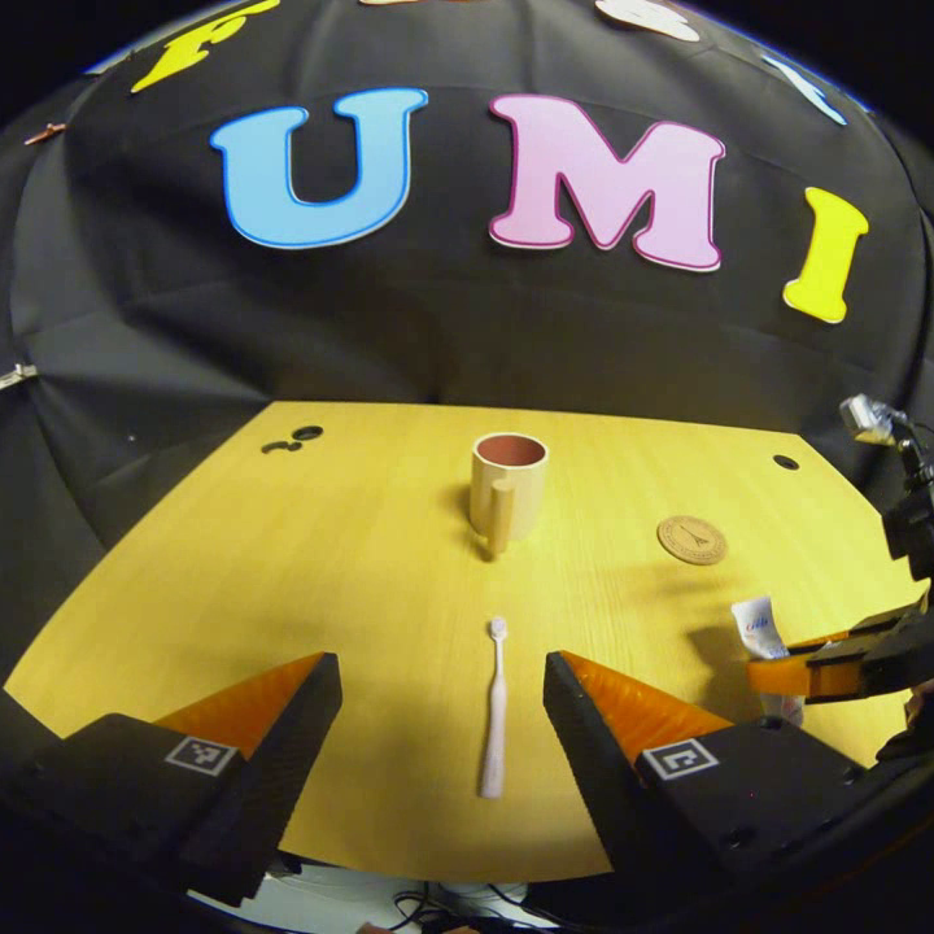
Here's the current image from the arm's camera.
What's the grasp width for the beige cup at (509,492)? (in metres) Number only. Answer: 0.070
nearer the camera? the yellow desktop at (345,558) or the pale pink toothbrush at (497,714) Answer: pale pink toothbrush
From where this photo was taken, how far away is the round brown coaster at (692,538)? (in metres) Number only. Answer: 0.410
